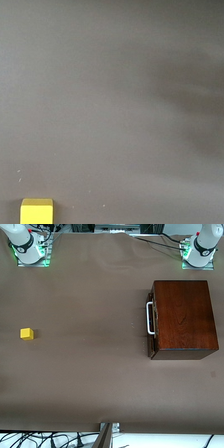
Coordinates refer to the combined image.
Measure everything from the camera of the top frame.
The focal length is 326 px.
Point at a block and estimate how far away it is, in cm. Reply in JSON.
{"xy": [37, 217], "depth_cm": 49.6}
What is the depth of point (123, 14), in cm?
52.5
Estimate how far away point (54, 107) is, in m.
0.535
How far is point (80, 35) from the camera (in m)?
0.526
